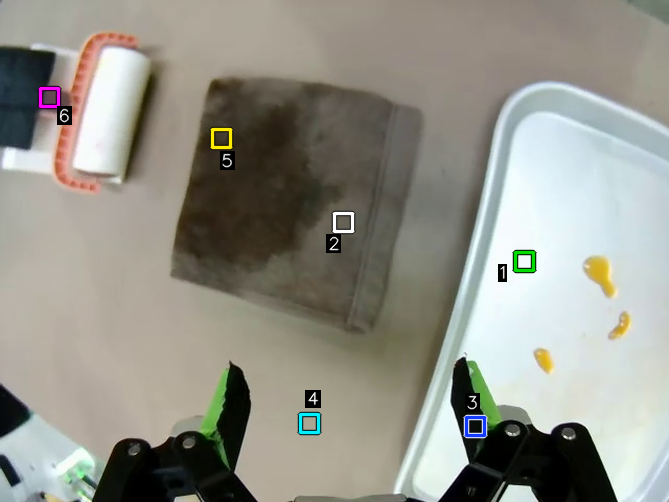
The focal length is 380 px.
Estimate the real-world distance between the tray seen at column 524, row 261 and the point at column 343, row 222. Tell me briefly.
Estimated: 0.131 m.

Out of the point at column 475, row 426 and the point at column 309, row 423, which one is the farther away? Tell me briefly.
Probably the point at column 309, row 423.

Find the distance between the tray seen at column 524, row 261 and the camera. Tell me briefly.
Approximately 0.246 m.

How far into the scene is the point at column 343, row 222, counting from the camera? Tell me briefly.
Maybe 0.258 m.

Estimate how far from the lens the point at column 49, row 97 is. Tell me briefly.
About 0.224 m.

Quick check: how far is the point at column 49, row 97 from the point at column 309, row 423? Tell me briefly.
Close to 0.342 m.

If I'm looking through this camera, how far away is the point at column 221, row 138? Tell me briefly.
Roughly 0.272 m from the viewpoint.

